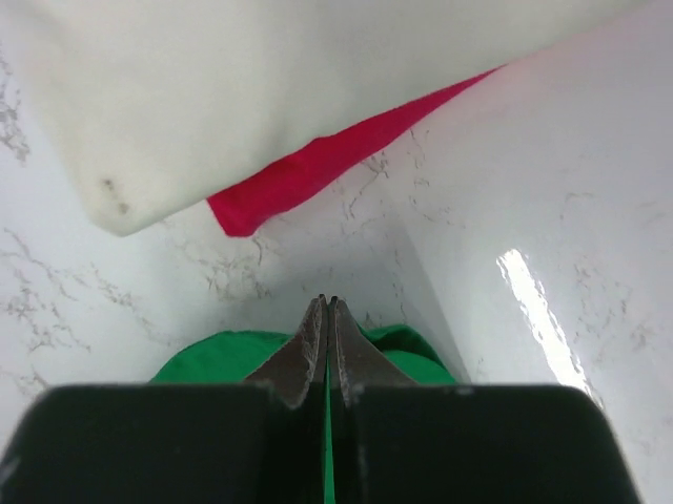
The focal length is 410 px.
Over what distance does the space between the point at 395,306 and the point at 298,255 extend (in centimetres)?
5.4

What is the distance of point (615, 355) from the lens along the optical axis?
0.555 ft

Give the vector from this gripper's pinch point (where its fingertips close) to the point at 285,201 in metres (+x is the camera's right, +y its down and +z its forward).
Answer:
(-0.019, -0.043, 0.030)

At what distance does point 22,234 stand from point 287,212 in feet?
0.605

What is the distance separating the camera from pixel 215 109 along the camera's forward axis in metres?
0.137

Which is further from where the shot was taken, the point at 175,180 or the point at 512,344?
the point at 512,344

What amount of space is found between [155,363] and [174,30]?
0.183 m

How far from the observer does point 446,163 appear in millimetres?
178

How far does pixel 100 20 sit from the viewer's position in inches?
5.66

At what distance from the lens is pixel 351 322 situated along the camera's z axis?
0.119 m

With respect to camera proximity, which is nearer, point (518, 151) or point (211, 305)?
point (518, 151)

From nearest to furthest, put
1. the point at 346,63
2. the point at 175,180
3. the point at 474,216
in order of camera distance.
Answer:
the point at 346,63
the point at 175,180
the point at 474,216

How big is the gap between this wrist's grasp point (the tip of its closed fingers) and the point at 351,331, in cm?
3.9

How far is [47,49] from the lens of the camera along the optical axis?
153 mm

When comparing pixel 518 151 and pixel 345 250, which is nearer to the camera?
pixel 518 151

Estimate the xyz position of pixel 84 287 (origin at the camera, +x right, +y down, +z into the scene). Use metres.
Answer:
(-0.153, 0.021, 0.250)

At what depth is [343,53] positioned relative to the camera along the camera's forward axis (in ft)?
0.405

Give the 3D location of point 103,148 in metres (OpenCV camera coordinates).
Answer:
(-0.088, -0.040, 0.155)

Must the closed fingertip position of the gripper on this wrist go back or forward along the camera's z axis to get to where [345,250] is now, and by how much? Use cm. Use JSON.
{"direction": "forward", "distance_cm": 4.8}

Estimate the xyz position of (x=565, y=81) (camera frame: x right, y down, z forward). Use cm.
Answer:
(9.1, -6.8, 16.1)

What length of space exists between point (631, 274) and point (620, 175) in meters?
0.040

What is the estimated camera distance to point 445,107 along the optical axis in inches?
6.88

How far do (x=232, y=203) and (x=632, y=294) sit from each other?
0.169 m

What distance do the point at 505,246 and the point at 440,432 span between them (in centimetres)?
15.9

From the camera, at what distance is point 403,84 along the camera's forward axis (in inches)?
5.08

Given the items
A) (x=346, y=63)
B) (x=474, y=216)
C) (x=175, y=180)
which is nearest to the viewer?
(x=346, y=63)

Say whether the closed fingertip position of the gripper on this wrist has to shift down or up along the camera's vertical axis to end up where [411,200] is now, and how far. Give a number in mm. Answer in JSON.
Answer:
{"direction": "up", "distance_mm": 45}
